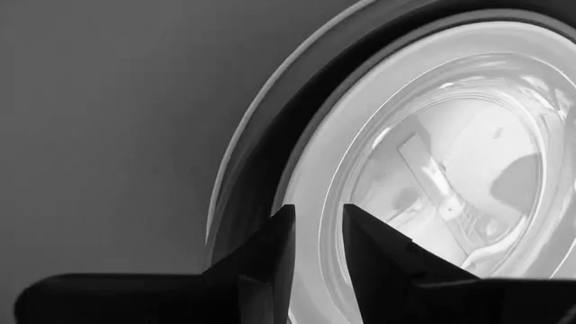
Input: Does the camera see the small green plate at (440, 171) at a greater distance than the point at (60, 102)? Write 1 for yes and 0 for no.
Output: 1
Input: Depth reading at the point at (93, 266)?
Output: ~5.9 inches
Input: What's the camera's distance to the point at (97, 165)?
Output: ~5.3 inches
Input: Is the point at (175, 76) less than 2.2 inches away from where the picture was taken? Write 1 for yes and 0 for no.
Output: 0
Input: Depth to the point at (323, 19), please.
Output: ~5.4 inches
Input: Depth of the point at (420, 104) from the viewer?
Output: ~5.3 inches
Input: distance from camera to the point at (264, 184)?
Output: ~4.9 inches
